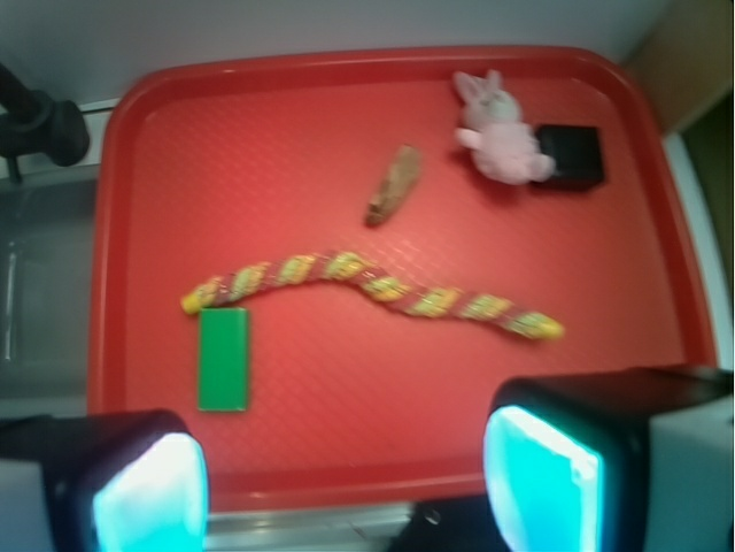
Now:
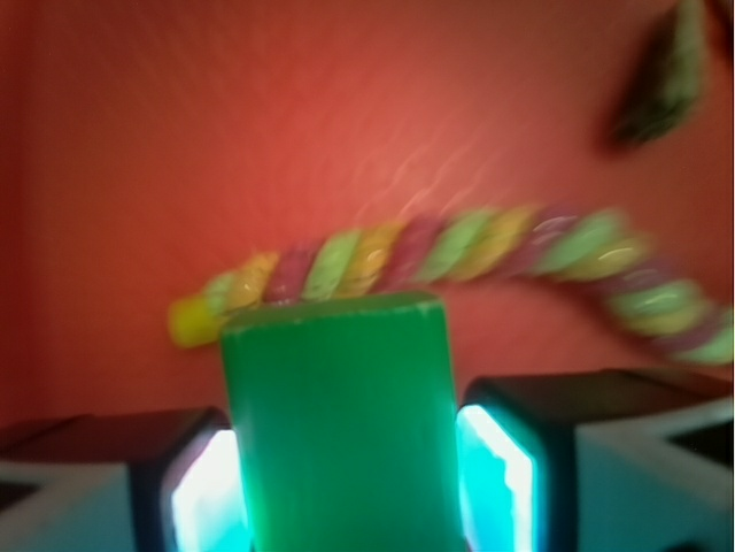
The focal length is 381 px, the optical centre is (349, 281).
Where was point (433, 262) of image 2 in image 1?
[280, 276]
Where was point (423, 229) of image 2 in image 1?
[280, 260]
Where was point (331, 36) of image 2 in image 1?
[254, 193]
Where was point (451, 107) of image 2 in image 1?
[299, 217]
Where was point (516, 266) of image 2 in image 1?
[315, 272]
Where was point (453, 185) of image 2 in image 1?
[300, 246]
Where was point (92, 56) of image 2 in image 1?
[167, 201]
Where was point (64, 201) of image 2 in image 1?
[154, 254]
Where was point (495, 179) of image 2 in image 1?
[317, 243]
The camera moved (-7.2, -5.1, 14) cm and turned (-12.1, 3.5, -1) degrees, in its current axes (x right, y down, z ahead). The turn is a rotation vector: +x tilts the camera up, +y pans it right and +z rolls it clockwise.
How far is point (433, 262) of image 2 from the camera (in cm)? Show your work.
Match in image 1: (280, 276)
Lens distortion: small
With the camera's turn undone = (280, 276) rotated by (12.1, -3.5, 1) degrees = (254, 192)
Parallax in x = 254 − 433 = -179 px
Pixels from centre = 254 − 349 = -95 px
Depth = (focal length × move right − pixels from centre × move ahead) ÷ parallax = (381 × (-7.2) − (-95) × 14) ÷ (-179) = (-2743.2 − (-1330)) ÷ (-179) = -1413.2 ÷ (-179) = 7.9 cm
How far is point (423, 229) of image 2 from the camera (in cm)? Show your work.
Match in image 1: (280, 260)
Lens distortion: small
With the camera's turn undone = (280, 260) rotated by (12.1, -3.5, 1) degrees = (254, 175)
Parallax in x = 254 − 423 = -169 px
Pixels from centre = 254 − 349 = -95 px
Depth = (focal length × move right − pixels from centre × move ahead) ÷ parallax = (381 × (-7.2) − (-95) × 14) ÷ (-169) = (-2743.2 − (-1330)) ÷ (-169) = -1413.2 ÷ (-169) = 8.4 cm
